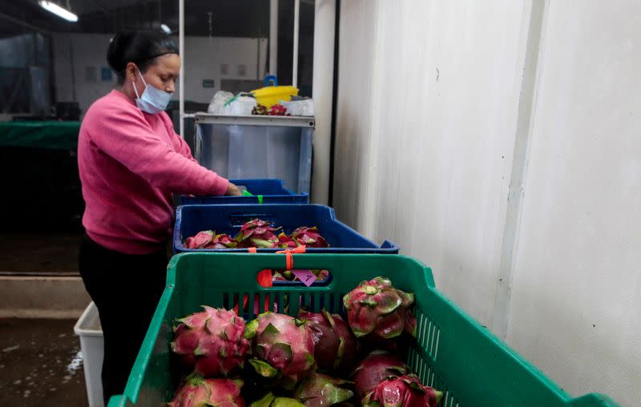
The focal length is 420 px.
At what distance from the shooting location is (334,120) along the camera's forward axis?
128 inches

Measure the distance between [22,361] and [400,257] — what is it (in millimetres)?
2494

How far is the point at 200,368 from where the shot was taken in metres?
0.65

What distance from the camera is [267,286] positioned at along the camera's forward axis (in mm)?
875

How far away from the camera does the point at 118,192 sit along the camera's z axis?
145 cm

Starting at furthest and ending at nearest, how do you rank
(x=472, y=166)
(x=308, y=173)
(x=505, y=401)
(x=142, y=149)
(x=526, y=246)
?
1. (x=308, y=173)
2. (x=142, y=149)
3. (x=472, y=166)
4. (x=526, y=246)
5. (x=505, y=401)

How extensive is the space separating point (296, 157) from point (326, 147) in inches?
11.7

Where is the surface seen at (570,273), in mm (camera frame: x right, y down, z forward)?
(415, 116, 694)

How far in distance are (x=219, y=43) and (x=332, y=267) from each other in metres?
7.46

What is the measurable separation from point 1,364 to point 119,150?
1.83 m

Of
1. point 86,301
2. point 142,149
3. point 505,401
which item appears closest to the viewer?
point 505,401

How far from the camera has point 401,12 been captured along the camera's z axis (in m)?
1.68

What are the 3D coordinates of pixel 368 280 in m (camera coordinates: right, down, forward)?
(0.10, 0.16, 0.89)

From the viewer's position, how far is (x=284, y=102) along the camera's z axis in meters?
2.54

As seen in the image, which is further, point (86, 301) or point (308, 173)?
point (86, 301)

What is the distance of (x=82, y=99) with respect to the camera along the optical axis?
24.0 ft

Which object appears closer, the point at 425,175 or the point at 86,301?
the point at 425,175

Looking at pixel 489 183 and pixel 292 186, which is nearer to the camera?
pixel 489 183

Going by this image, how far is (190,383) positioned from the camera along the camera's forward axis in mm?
630

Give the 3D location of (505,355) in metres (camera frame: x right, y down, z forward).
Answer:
(0.24, 0.20, 0.54)

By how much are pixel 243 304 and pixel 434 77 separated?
2.97ft

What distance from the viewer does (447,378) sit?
68cm

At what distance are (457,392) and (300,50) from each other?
20.7 feet
